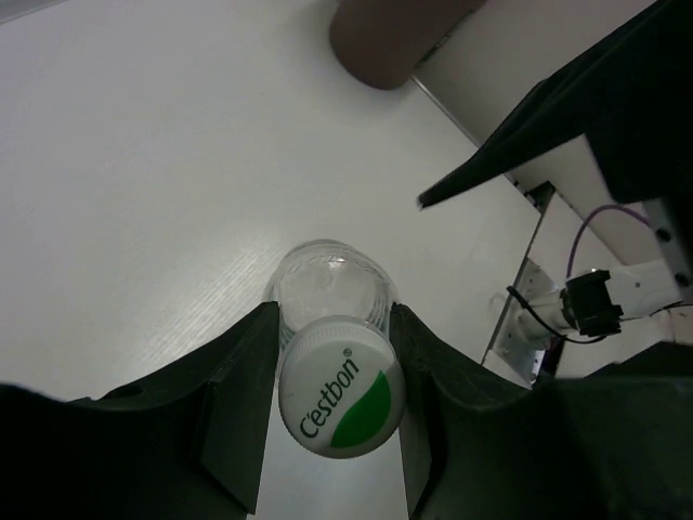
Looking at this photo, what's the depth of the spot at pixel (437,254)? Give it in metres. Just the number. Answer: 0.635
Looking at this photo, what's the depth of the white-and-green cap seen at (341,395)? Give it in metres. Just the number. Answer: 0.108
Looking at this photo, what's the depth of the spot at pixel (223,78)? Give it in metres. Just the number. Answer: 0.558
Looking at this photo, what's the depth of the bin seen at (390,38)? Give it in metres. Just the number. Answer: 0.612
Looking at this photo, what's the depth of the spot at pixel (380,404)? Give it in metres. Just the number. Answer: 0.109
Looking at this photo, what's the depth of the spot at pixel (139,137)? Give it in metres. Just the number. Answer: 0.477
